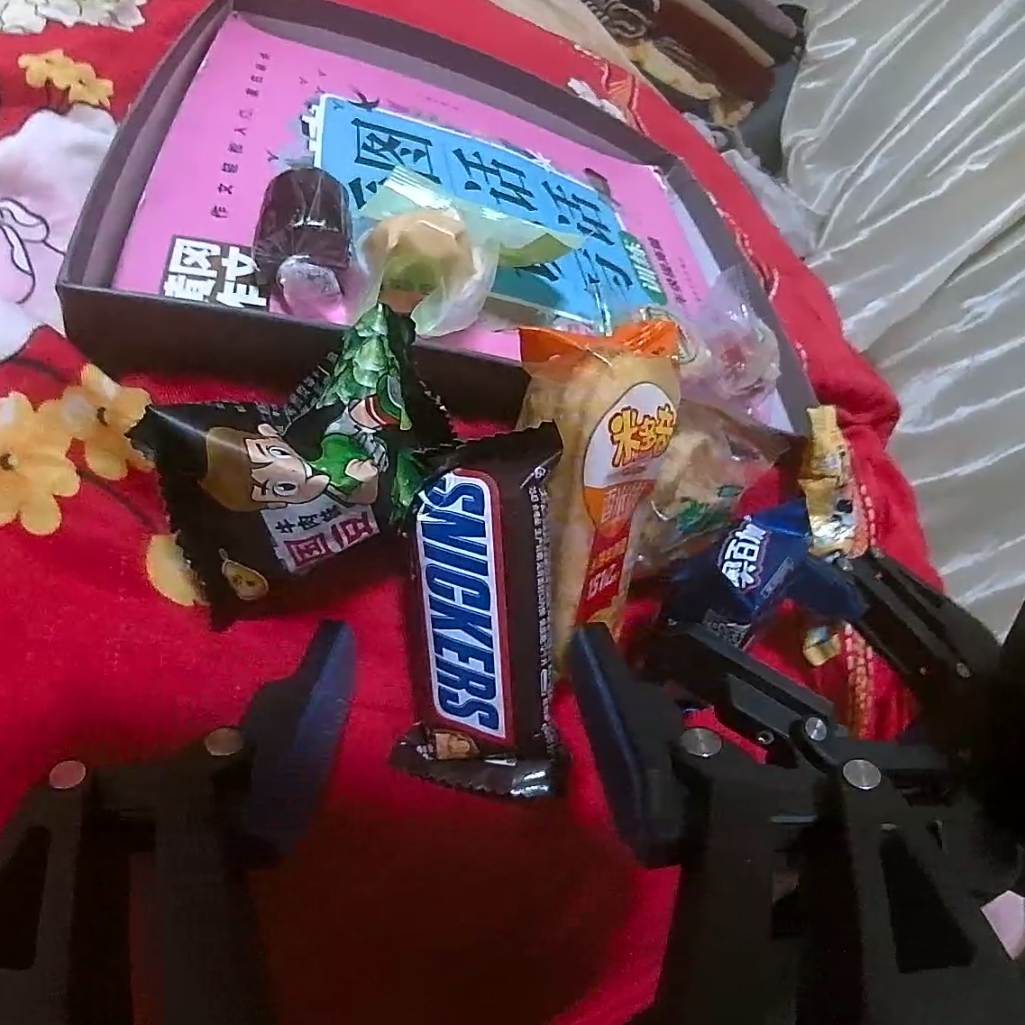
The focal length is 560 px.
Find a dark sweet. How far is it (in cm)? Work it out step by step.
Location: (482, 677)
Endpoints: (411, 612), (549, 611)
Size in the image = √((549 − 411)² + (612 − 611)²) = 138 px
Real size ≈ 2.9 cm
Distance from the camera = focal length × real size / size in the image = 560 × 2.9 / 138 = 11.8 cm
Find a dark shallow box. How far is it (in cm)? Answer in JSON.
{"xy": [127, 331], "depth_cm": 9.4}
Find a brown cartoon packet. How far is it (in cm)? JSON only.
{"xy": [267, 489], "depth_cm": 9.2}
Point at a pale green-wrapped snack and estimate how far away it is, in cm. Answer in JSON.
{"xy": [433, 246], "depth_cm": 14.0}
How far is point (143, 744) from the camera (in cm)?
8.6
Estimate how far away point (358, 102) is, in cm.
20.5
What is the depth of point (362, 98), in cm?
20.8
